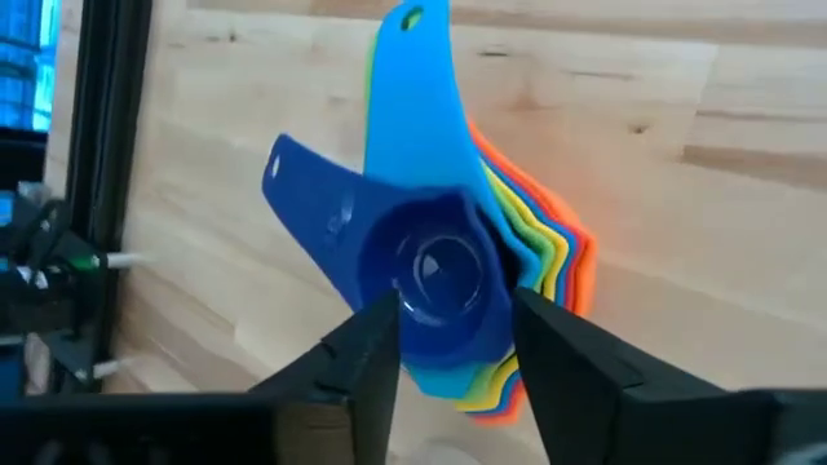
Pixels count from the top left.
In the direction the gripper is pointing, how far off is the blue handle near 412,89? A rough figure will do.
5 cm

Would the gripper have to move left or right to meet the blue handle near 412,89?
Left

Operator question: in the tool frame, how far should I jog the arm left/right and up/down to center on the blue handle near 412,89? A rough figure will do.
Left 1 cm and up 5 cm

